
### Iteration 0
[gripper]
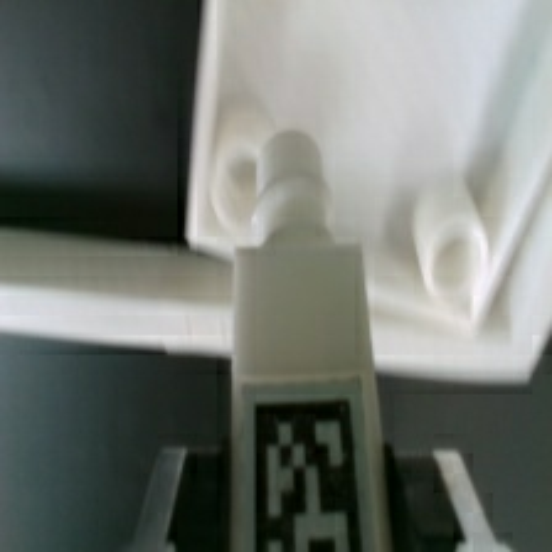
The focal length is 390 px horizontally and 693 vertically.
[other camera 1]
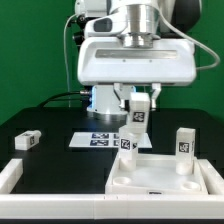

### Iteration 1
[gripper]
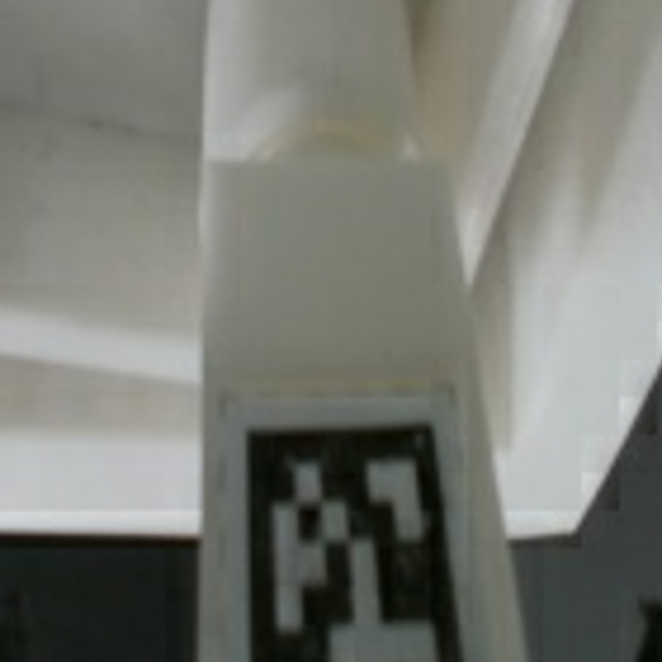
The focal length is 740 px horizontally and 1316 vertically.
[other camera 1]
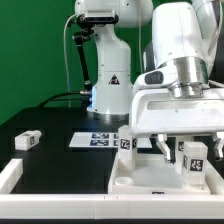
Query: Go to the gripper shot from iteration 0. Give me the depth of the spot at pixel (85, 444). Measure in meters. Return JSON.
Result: {"estimate_m": 0.328}
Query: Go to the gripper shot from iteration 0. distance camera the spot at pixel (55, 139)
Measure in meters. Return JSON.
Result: {"estimate_m": 0.218}
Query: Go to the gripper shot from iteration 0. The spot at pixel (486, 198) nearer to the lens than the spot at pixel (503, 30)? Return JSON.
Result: {"estimate": false}
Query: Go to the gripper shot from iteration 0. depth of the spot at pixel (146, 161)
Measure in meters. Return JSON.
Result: {"estimate_m": 0.222}
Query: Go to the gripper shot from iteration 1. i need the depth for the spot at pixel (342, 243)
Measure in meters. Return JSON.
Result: {"estimate_m": 0.089}
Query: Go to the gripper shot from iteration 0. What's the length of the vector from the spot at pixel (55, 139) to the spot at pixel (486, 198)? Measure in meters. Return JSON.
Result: {"estimate_m": 0.243}
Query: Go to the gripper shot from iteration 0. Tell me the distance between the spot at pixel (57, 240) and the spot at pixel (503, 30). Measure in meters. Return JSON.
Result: {"estimate_m": 0.247}
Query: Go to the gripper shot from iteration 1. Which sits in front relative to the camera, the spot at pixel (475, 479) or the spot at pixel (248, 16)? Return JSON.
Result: {"estimate": "spot at pixel (475, 479)"}
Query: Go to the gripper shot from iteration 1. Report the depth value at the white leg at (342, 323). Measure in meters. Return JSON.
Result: {"estimate_m": 0.085}
